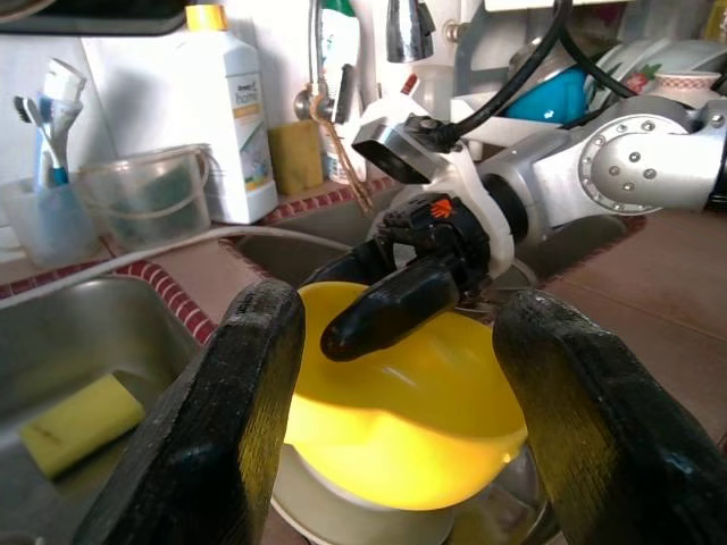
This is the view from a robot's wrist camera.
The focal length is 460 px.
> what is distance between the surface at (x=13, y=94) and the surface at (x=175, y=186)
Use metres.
My estimate is 0.176m.
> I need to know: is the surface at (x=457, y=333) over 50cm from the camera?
No
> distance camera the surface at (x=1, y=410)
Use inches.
Roughly 17.6in from the viewpoint.
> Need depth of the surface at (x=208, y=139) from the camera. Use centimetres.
That's 49.9cm.
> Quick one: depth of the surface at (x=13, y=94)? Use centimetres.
The surface at (x=13, y=94) sits about 44.5cm away.
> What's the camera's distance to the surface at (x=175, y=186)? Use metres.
Around 0.457m.
